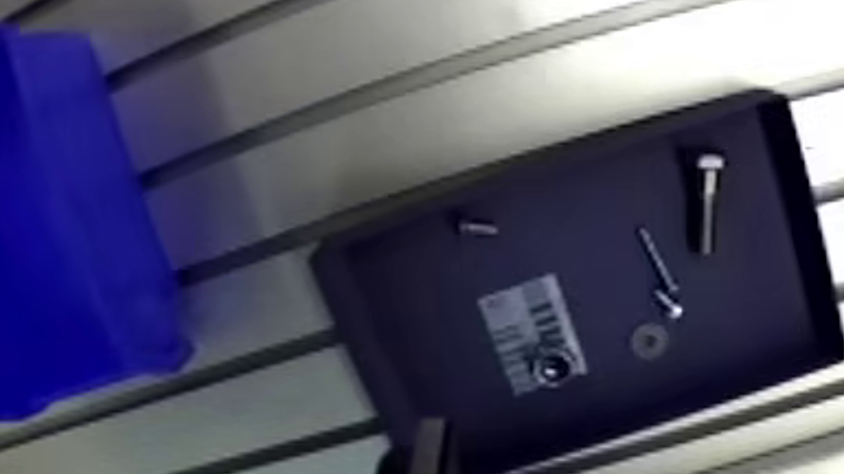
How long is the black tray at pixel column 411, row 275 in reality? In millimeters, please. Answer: It's 210 millimeters long.
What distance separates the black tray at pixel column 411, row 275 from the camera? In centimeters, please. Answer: Roughly 37.1 centimeters from the viewpoint.
